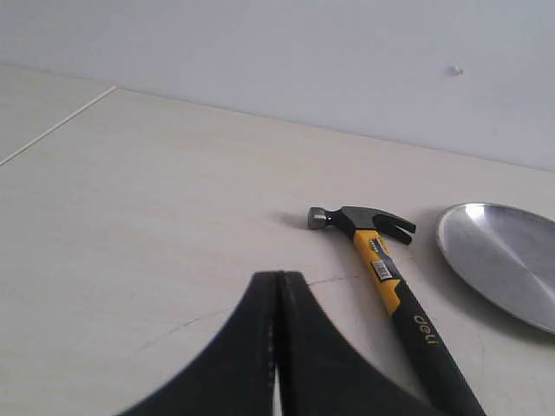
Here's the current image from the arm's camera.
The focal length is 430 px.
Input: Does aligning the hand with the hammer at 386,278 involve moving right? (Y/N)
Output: Y
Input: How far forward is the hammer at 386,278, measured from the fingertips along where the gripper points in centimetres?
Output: 22.9cm
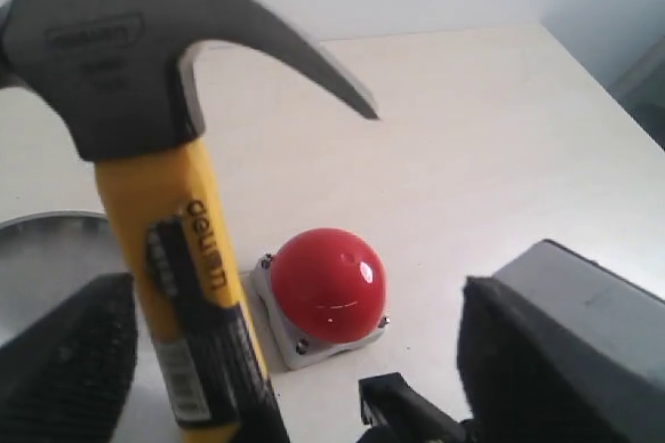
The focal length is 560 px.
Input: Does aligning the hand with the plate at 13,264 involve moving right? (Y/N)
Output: N
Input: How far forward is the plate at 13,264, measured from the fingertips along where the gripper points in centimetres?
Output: 24.1cm
